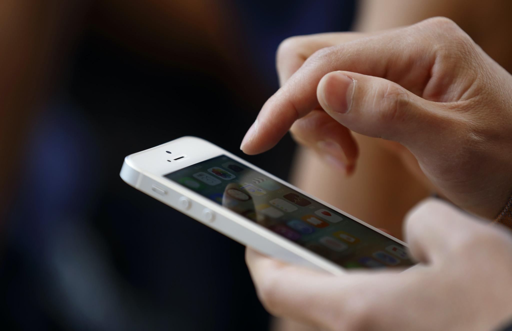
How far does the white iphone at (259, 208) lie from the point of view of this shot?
The camera is 21.3cm from the white iphone at (259, 208).
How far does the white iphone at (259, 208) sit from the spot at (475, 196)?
approx 8.4cm
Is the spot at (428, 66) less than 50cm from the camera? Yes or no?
Yes.
